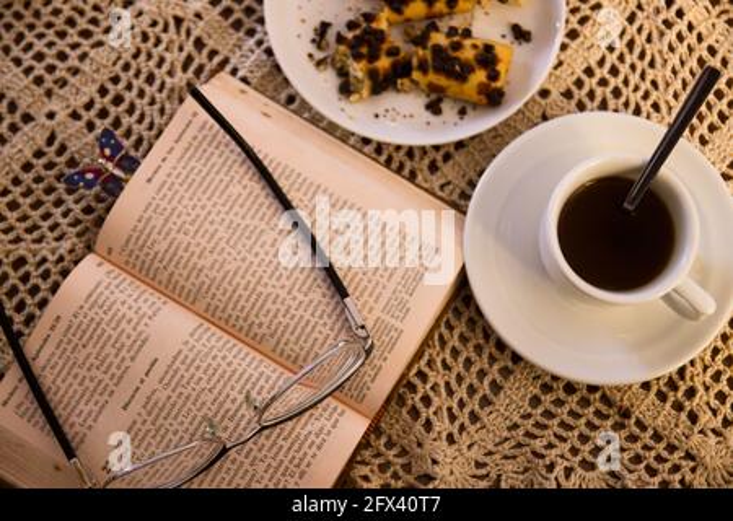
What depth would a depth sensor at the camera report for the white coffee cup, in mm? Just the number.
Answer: 527
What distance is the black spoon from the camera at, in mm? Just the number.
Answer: 503
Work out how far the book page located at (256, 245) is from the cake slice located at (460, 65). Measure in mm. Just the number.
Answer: 124
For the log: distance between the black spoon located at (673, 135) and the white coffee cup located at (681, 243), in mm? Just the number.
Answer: 50
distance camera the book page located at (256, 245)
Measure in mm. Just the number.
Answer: 576
